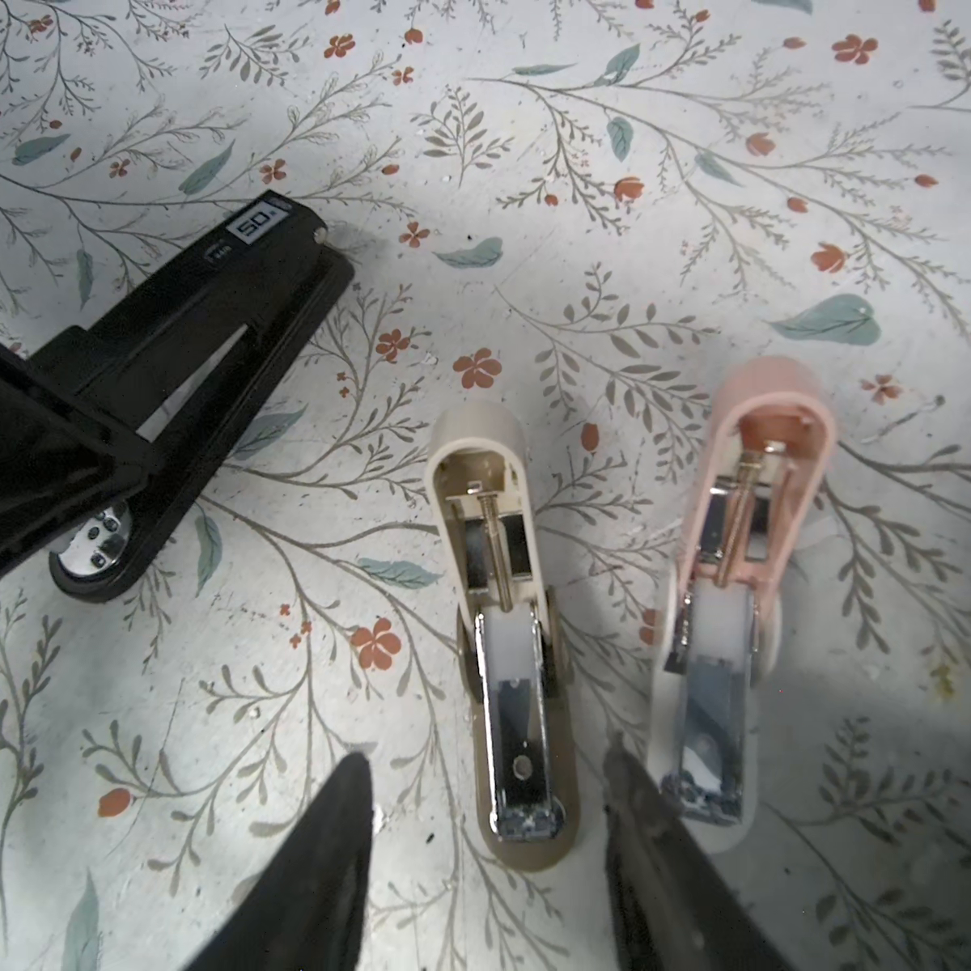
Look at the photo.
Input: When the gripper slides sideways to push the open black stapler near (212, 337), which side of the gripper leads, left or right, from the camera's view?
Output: Left.
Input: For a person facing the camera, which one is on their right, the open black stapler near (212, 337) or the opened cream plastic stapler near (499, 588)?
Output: The open black stapler.
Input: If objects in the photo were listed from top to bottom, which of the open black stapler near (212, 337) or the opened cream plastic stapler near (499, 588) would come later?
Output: The opened cream plastic stapler.
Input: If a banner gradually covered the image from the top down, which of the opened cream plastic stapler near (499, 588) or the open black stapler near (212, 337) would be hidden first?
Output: The open black stapler.
